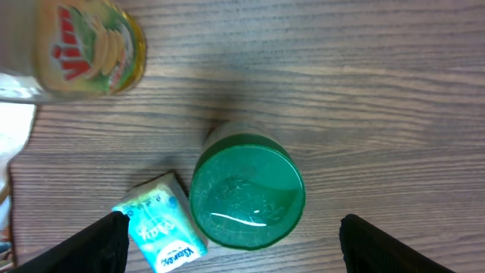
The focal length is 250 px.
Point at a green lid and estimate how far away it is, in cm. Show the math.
Pixel: (248, 189)
Edges: (192, 184), (304, 198)
Size in the image = √((304 - 192)² + (198 - 184)²) = 113 px
Physical size ≈ 6.1 cm
Depth = focal length · physical size / size in the image = 250 · 6.1 / 113 = 13.5 cm
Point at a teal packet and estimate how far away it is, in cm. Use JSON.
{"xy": [170, 241], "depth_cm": 20.2}
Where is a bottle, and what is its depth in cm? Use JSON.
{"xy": [73, 46], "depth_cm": 10.5}
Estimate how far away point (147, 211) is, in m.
0.193
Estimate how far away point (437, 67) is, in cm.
21.0
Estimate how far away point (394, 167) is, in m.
0.229
